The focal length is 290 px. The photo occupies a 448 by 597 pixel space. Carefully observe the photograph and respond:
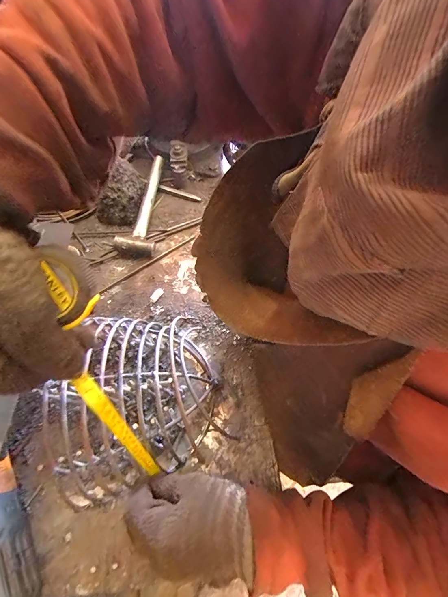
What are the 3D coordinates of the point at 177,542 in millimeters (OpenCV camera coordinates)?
(-40, 211, 248)

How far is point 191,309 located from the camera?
494mm

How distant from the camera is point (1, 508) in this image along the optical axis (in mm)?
308

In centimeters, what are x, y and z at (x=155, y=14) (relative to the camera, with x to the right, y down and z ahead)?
(-4.6, -19.1, 19.0)

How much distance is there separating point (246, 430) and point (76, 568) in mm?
238

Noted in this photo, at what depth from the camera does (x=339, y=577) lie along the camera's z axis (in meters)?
0.23

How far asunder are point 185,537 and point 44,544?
206 millimetres

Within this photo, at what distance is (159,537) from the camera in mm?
248

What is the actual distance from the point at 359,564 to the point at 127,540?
252 millimetres

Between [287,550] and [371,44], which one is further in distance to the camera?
[287,550]

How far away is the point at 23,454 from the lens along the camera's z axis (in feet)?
1.23

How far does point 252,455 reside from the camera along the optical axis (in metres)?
0.38

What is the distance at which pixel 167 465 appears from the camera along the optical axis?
0.37m

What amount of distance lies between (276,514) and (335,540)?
5.0 cm

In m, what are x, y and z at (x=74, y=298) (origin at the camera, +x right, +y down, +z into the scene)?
(-0.101, 0.000, 0.193)

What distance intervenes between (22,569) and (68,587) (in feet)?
0.18

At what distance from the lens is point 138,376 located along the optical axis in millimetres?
333

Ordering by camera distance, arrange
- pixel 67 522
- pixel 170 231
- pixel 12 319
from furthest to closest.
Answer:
pixel 170 231 → pixel 67 522 → pixel 12 319

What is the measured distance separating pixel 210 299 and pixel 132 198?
16.19 inches

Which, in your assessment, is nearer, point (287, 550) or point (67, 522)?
point (287, 550)

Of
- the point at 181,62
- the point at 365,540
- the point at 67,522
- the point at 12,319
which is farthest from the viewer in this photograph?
the point at 67,522

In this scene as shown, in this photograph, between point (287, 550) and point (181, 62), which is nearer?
point (181, 62)

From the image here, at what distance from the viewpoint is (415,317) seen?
126 mm
